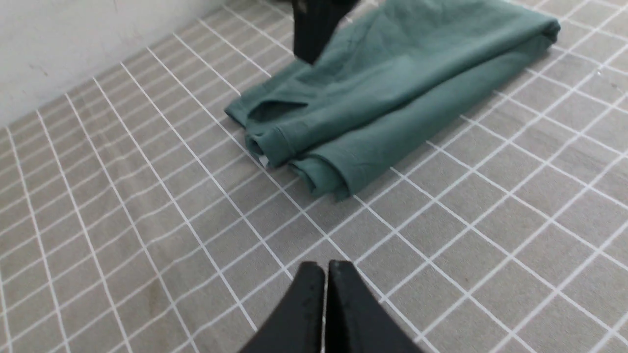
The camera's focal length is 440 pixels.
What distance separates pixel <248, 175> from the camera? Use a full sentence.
The camera is separated from pixel <248, 175> by 48.4 cm.
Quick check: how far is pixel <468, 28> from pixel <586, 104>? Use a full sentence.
The vector from pixel <468, 28> to pixel <586, 104> has a length of 14.1 cm.
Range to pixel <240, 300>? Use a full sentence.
The depth of pixel <240, 300> is 38.5 cm.
